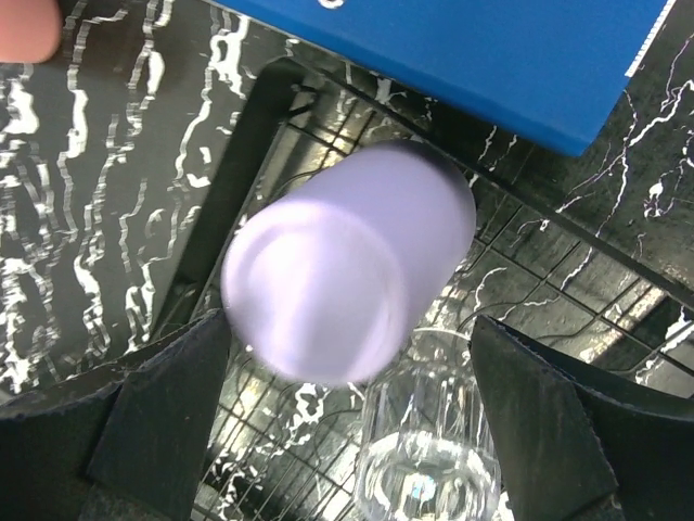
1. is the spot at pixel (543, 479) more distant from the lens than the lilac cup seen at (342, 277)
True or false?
False
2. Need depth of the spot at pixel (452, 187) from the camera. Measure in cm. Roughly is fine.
20cm
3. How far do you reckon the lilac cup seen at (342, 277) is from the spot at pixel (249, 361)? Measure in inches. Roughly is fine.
10in
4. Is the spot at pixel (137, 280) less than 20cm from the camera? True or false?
False
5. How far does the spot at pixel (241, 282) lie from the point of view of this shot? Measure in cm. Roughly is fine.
13cm
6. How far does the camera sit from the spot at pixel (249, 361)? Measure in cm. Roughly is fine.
34cm
